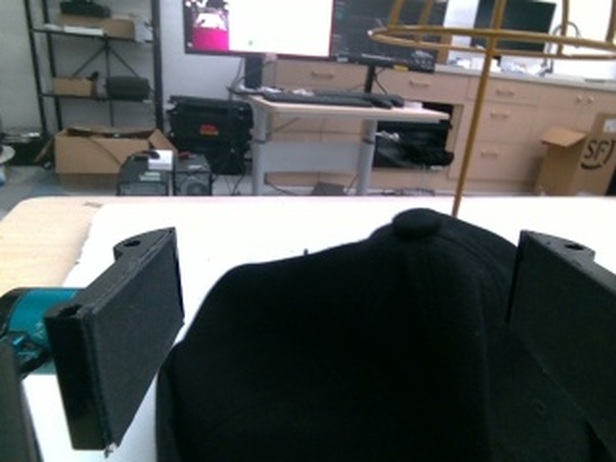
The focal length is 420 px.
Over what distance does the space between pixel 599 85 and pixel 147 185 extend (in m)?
3.184

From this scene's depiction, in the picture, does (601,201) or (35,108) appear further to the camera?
(35,108)

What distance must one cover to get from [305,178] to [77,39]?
175.4 cm

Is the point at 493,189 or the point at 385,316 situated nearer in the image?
the point at 385,316

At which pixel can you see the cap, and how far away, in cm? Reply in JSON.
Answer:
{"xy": [378, 326], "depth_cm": 13.5}

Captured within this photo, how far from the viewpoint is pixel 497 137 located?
9.619 feet

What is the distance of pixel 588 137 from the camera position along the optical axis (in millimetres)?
2691

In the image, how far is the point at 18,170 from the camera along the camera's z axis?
8.163 ft

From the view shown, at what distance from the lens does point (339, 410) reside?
5.37 inches

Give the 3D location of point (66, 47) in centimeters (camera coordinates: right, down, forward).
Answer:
(-159.2, -121.2, 271.8)

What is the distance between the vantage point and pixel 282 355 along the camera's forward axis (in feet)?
0.507

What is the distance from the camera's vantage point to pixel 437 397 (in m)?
0.118

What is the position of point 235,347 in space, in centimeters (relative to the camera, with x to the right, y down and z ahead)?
(-2.9, 4.6, 16.5)

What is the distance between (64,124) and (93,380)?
3256 mm

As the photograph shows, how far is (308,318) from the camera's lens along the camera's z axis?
15.1 centimetres

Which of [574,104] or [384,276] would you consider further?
[574,104]

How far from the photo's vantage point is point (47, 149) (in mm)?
2494

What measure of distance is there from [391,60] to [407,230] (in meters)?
1.995
